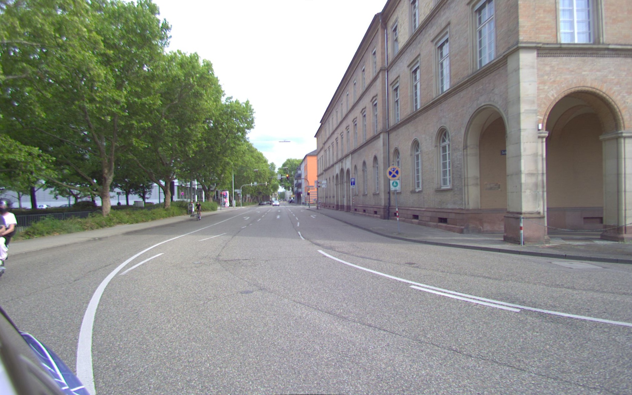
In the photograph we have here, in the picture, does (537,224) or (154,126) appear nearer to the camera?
(537,224)

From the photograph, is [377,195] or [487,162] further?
[377,195]

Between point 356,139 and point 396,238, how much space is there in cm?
1969

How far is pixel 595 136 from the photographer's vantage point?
1335 cm

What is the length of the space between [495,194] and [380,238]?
4942 millimetres

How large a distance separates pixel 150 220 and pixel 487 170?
2514 centimetres

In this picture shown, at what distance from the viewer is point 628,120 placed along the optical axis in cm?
1016

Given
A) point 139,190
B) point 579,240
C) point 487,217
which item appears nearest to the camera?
point 579,240

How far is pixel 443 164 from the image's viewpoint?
15577mm

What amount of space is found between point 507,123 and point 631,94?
3668 mm

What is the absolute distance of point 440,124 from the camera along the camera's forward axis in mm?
15099

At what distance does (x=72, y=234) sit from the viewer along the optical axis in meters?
16.7

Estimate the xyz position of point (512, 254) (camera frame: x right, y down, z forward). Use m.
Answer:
(5.60, 1.56, 9.12)

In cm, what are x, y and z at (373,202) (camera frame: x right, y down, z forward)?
(477, 45, 2503)

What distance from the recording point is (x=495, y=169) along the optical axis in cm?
1323

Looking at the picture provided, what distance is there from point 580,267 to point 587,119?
30.5 feet

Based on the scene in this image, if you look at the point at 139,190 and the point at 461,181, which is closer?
the point at 461,181

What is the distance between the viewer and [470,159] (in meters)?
13.1

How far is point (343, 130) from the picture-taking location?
3620 cm

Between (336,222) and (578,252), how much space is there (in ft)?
53.4

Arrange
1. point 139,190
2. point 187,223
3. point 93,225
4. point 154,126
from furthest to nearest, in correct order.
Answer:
point 139,190 > point 187,223 > point 154,126 > point 93,225

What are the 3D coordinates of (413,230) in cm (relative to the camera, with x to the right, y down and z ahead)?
(472, 155, 1517)

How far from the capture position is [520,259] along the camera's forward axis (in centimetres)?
836
